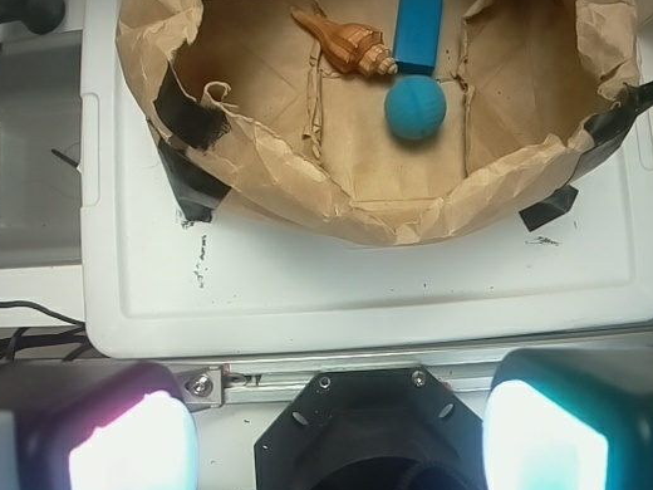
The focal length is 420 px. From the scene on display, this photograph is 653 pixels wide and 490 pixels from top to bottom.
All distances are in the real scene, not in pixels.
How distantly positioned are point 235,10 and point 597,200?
29.8cm

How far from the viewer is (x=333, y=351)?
0.298 metres

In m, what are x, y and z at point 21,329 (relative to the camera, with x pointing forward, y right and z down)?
(0.344, -0.266, 0.074)

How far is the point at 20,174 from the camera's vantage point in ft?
1.206

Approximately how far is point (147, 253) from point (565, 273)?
0.305 metres

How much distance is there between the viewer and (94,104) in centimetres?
30.8

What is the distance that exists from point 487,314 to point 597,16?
19.1 cm

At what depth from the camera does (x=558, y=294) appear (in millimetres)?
292

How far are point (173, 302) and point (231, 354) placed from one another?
0.057 metres

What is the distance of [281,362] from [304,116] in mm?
176

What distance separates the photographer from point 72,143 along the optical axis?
0.367 m

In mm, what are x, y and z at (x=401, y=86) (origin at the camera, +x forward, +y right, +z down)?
(270, 49, -104)

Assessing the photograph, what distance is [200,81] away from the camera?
0.290m

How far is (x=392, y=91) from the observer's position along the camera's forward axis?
10.73 inches

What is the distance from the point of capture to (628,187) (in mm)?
296

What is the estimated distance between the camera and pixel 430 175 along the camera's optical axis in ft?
0.934

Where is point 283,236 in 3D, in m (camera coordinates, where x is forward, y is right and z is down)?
(0.299, -0.031, -0.006)

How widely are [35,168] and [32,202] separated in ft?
0.105
